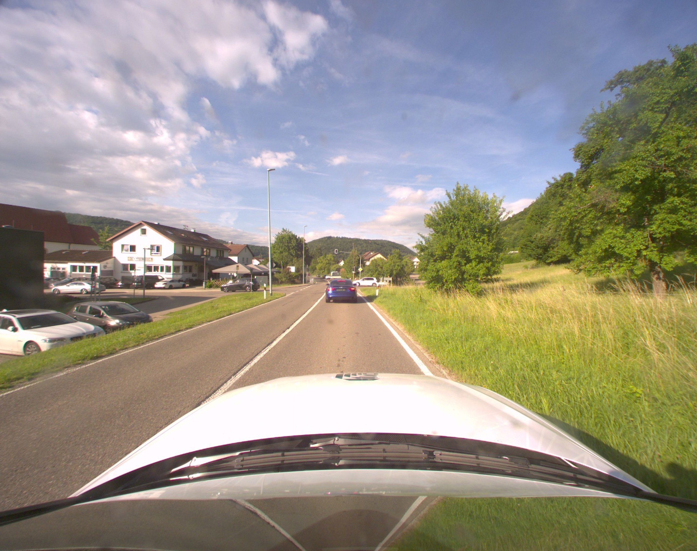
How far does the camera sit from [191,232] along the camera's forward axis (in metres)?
52.4

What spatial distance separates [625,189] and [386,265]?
36772 mm

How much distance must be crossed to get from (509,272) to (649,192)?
3885 centimetres

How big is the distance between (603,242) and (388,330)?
9.87 metres

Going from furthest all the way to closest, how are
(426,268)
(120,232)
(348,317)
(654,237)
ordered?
1. (120,232)
2. (426,268)
3. (654,237)
4. (348,317)

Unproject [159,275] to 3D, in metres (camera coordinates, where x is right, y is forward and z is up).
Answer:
(-30.50, 41.08, -0.31)

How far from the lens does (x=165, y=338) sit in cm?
659

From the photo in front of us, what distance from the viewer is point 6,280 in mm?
16583

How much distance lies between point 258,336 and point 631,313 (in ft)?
29.6

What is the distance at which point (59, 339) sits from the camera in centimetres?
895

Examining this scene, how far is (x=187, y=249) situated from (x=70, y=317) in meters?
40.5

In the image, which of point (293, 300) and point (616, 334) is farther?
point (293, 300)

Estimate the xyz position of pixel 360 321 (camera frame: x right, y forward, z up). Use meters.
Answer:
(0.24, 8.73, -1.58)

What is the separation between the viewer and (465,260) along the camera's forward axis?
13473 millimetres

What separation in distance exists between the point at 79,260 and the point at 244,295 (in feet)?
117

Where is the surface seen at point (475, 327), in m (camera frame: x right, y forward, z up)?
(3.11, 6.64, -1.34)

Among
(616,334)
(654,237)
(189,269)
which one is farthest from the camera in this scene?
(189,269)

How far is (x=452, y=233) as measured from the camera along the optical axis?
1400 centimetres

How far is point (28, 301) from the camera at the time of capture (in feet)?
57.7

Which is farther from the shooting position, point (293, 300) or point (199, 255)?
point (199, 255)

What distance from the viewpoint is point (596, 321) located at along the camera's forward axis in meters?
6.64

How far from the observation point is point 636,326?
19.5ft

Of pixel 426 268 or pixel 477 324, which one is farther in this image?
pixel 426 268
